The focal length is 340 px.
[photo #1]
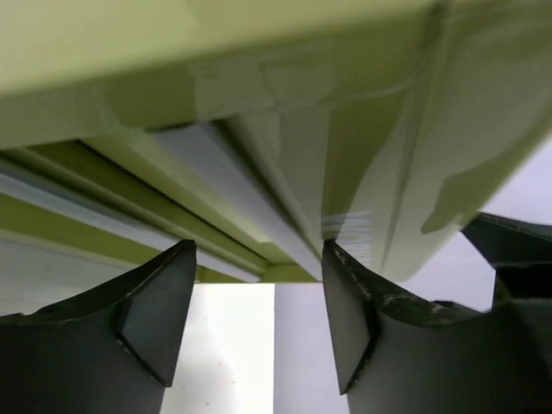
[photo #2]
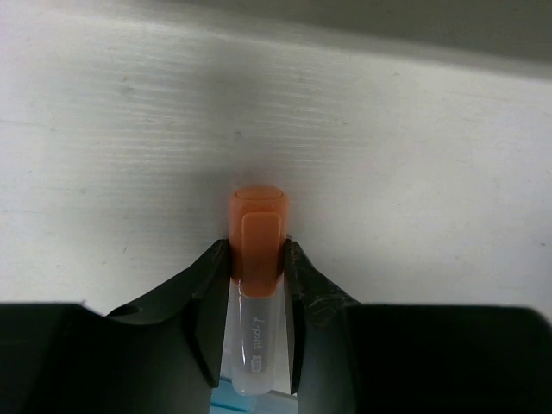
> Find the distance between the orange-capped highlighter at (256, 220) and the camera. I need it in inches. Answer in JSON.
{"estimate_in": 5.0}
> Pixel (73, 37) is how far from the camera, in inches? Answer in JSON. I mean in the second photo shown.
{"estimate_in": 4.3}
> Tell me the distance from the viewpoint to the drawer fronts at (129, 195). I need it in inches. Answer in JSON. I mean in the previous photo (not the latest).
{"estimate_in": 5.1}
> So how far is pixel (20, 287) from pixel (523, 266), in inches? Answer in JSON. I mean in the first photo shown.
{"estimate_in": 12.2}
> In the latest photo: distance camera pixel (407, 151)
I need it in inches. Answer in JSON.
{"estimate_in": 5.4}
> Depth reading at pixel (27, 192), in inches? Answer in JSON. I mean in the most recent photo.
{"estimate_in": 5.1}
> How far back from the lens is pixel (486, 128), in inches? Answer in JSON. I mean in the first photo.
{"estimate_in": 2.4}
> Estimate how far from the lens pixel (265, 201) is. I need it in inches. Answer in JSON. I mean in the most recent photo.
{"estimate_in": 5.0}
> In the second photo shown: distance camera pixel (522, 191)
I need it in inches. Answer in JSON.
{"estimate_in": 6.0}
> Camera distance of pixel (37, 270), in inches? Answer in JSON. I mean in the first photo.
{"estimate_in": 7.0}
